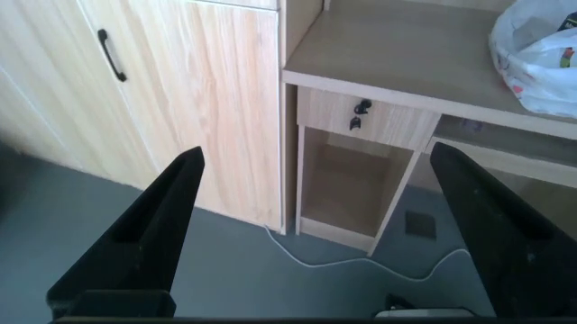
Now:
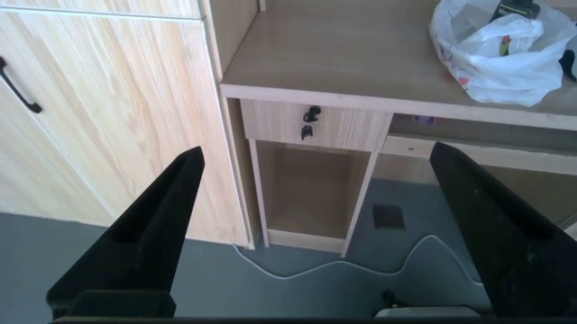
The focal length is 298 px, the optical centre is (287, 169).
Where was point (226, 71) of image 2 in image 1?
[289, 60]
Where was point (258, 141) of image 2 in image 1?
[307, 128]
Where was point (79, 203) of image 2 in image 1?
[137, 168]
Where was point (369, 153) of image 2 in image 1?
[411, 151]
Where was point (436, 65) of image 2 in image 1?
[491, 73]
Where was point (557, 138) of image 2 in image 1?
out of view
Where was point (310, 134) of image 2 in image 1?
[358, 126]
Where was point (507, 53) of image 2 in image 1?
[568, 65]
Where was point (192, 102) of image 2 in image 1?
[255, 84]
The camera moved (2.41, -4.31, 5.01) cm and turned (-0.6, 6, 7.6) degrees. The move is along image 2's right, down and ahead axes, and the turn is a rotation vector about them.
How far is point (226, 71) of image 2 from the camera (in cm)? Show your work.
Same point in image 1: (289, 60)
Lens distortion: small
Corrected for the turn = (289, 60) rotated by (0.6, -6, -7.6) degrees = (243, 58)
Shift in x = 243 - 226 = 17 px
Pixels from centre = 243 - 287 = -44 px
Depth = (focal length * move right - pixels from centre * move ahead) / shift = (298 * 2.41 - (-44) * 5.01) / 17 = (718.18 - (-220.44)) / 17 = 938.62 / 17 = 55.2 cm
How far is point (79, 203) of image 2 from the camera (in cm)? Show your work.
Same point in image 1: (137, 168)
Lens distortion: small
Corrected for the turn = (137, 168) rotated by (0.6, -6, -7.6) degrees = (97, 188)
Shift in x = 97 - 79 = 18 px
Pixels from centre = 97 - 287 = -190 px
Depth = (focal length * move right - pixels from centre * move ahead) / shift = (298 * 2.41 - (-190) * 5.01) / 18 = (718.18 - (-951.9)) / 18 = 1670.08 / 18 = 92.8 cm
